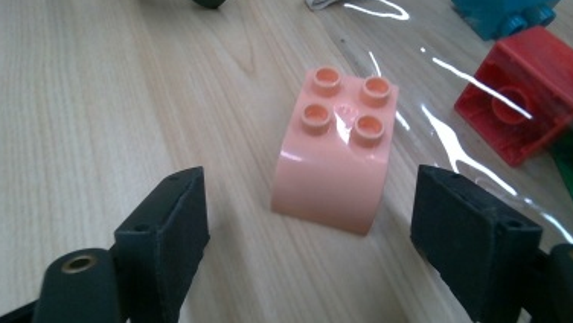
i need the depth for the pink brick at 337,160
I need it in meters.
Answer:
I'd estimate 0.095 meters.
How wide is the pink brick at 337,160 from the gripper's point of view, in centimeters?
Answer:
It measures about 3.1 centimeters.
